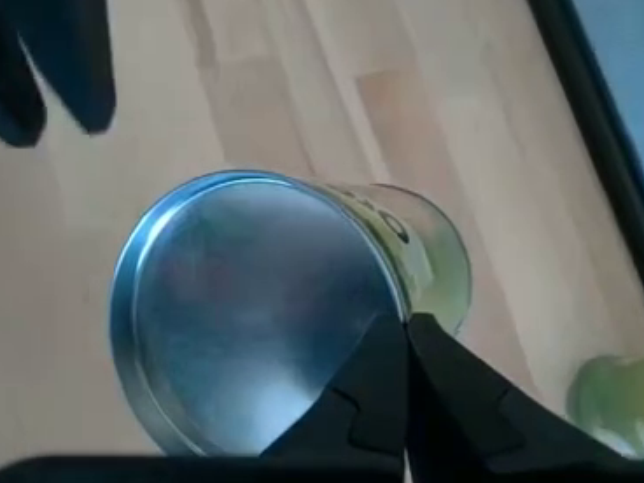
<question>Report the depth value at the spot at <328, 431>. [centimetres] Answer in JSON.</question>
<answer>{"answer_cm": 6.2}</answer>
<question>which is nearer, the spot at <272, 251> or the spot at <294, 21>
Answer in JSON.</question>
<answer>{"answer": "spot at <272, 251>"}</answer>
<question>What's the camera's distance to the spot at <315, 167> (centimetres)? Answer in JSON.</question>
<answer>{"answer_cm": 34.9}</answer>
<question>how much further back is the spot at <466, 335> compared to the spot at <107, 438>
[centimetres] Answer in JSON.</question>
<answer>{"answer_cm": 4.8}</answer>
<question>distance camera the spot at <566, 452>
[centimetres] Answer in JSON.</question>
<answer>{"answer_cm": 5.7}</answer>
